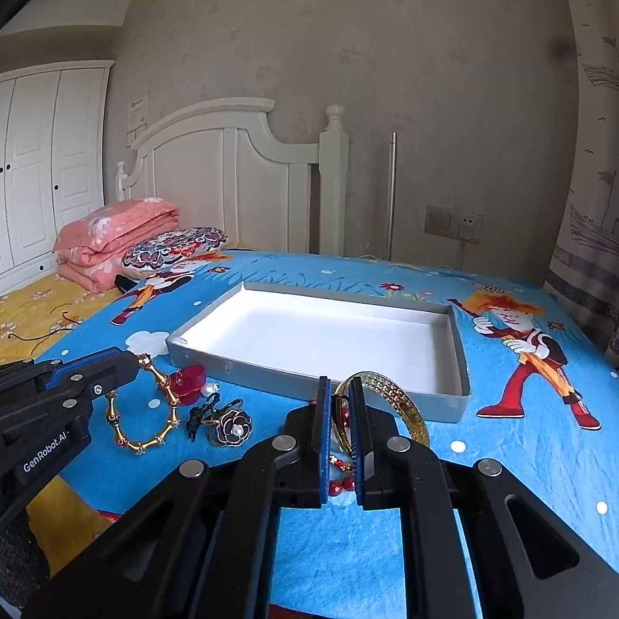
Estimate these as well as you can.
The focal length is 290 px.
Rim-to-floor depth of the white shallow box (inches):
1.1 inches
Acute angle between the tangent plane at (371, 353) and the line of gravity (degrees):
89°
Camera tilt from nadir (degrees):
63°
